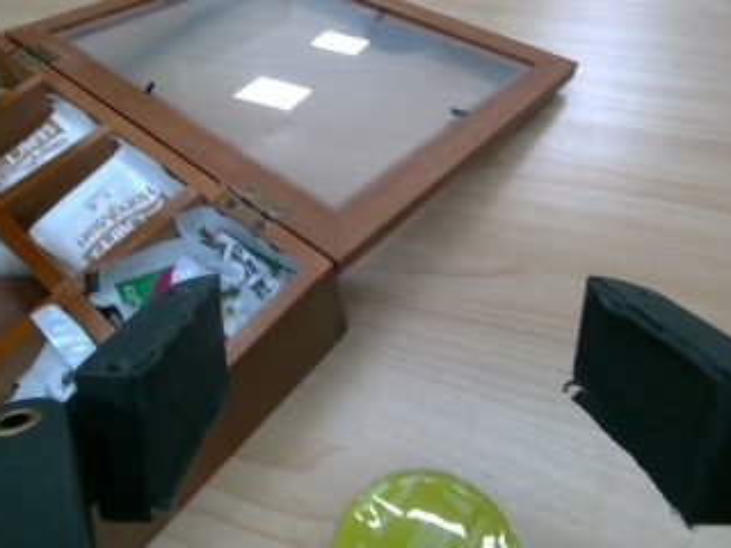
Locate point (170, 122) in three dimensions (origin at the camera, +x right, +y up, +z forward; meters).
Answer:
(-0.088, 0.068, 0.221)

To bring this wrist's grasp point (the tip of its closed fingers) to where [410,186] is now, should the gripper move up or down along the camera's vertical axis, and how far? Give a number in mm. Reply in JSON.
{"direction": "up", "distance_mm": 41}

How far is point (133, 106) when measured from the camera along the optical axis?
0.748 ft

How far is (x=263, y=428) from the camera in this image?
0.19m

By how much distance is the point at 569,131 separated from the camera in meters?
0.26

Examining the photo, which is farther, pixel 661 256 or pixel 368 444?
pixel 661 256

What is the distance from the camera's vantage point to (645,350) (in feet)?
0.25

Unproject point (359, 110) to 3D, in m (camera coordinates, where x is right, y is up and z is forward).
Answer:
(-0.003, 0.094, 0.285)

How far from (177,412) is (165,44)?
339mm

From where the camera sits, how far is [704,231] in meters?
0.22

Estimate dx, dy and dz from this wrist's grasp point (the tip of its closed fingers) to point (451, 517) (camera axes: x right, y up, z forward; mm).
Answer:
(16, -61, 24)

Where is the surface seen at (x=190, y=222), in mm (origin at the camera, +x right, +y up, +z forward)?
(-67, 20, 191)

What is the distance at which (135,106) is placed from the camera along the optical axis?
228mm

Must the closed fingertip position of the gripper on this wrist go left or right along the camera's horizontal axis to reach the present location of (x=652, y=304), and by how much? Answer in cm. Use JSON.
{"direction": "right", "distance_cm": 3.8}

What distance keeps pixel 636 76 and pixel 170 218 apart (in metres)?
0.26

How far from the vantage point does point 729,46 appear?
0.944 feet

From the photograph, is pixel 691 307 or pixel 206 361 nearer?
pixel 206 361

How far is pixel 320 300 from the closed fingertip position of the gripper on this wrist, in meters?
0.07

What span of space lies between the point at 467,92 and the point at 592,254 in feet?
0.41

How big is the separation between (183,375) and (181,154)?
0.503 ft

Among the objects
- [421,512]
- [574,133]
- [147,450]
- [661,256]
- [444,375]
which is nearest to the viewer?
[147,450]

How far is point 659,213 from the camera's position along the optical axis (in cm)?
22.9

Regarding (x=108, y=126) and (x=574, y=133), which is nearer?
(x=108, y=126)

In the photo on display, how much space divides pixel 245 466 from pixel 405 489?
0.234 ft

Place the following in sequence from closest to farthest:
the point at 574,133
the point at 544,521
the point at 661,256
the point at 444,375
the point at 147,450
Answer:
1. the point at 147,450
2. the point at 544,521
3. the point at 444,375
4. the point at 661,256
5. the point at 574,133

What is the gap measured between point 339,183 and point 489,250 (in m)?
0.08

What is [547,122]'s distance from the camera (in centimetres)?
26.8
